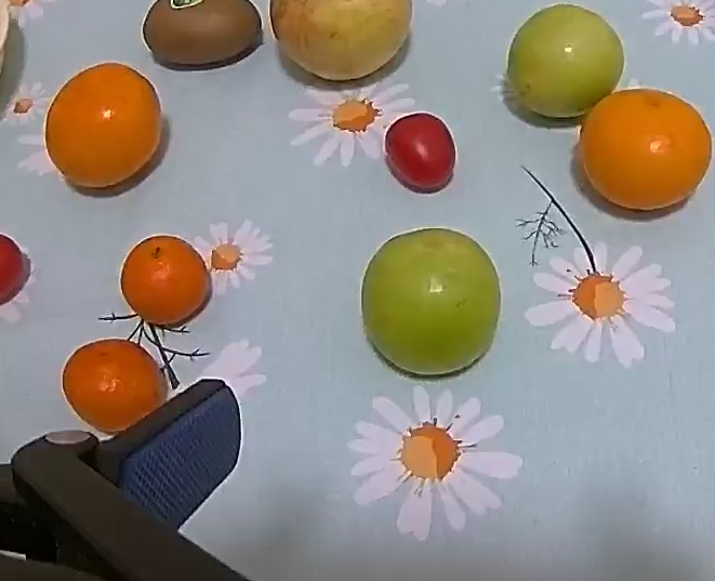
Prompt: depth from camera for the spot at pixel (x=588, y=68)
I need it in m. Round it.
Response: roughly 0.35 m

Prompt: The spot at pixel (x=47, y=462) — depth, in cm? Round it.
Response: roughly 9 cm

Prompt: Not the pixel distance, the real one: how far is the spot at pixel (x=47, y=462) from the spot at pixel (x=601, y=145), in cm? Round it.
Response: roughly 29 cm

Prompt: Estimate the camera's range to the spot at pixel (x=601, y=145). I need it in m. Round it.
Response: roughly 0.33 m

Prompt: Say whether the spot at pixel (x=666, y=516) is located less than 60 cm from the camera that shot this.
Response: yes

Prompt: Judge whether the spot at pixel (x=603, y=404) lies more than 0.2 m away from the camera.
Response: yes

